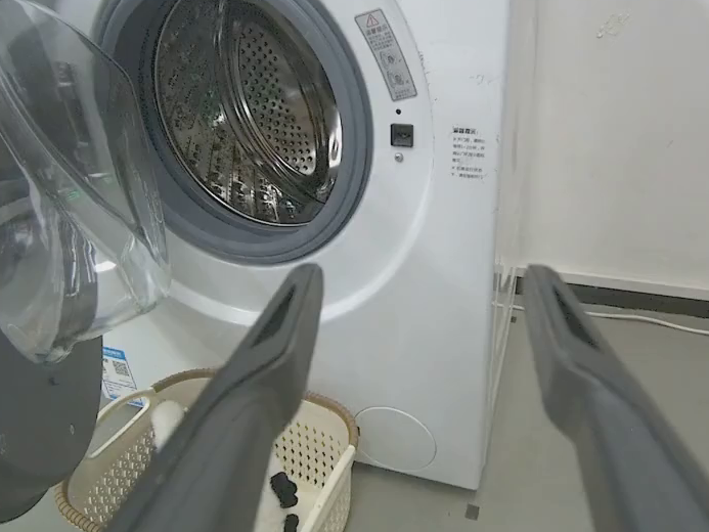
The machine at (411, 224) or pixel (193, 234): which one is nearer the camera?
machine at (411, 224)
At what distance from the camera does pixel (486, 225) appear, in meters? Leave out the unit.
0.461
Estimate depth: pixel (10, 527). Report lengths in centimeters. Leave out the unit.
69.2
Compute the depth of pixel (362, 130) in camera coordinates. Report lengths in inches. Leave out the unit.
19.1
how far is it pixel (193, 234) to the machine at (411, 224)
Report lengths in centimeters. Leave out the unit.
29.0
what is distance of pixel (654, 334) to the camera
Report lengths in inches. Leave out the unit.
36.1
